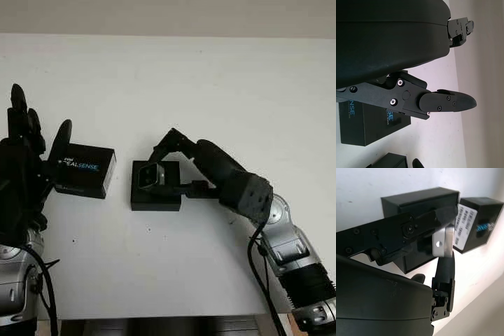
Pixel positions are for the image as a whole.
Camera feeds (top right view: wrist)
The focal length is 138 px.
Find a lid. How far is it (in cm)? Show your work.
Location: (370, 124)
Edges: (339, 121), (400, 129)
Span in pixels = sqrt((400 - 339)^2 + (129 - 121)^2) = 62 px
True span: about 6.8 cm
Distance from the camera = focal length * true span / span in pixels = 138 * 6.8 / 62 = 15.1 cm
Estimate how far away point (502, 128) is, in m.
0.465
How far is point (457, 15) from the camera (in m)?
0.447
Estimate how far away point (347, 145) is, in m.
0.146
